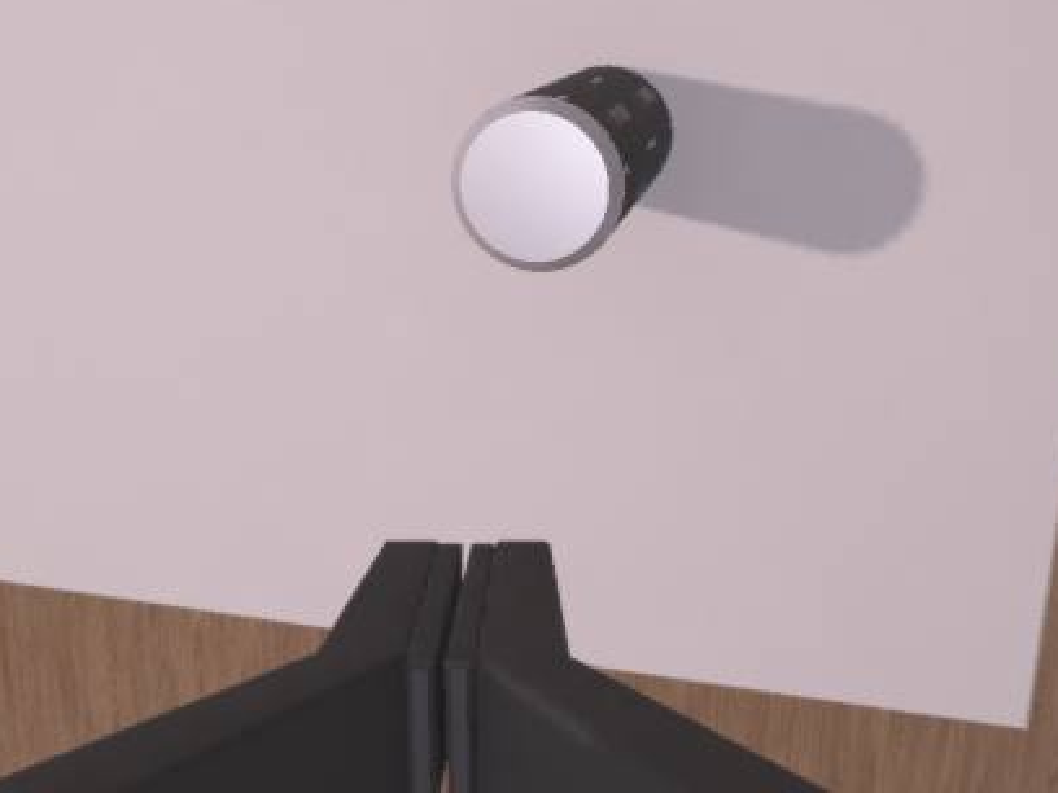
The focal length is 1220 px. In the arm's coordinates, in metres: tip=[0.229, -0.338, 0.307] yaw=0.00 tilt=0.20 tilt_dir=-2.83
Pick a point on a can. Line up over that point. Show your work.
Can: at (561, 167)
Going straight down, the gripper lands at: (736, 119)
Offset right in the image ≈ -0.042 m
Offset up in the image ≈ 0.001 m
Image right, in the arm's axes = (cos(yaw), sin(yaw)) = (cos(0.00), sin(0.00)) = (1.000, 0.000)
Image up, in the arm's axes = (-sin(yaw), cos(yaw)) = (0.000, 1.000)
Move = offset right × image right + offset up × image up = -0.042 × (1.000, 0.000) + 0.001 × (0.000, 1.000) = (-0.042, 0.001) m
Target = tip + move = (0.229, -0.338) + (-0.042, 0.001) = (0.187, -0.337) m
Distance to move = √((-0.042)² + 0.001²) = 0.042 m
Lined up before the move (within 0.02 m)? 0.042 ≥ 0.02, so no
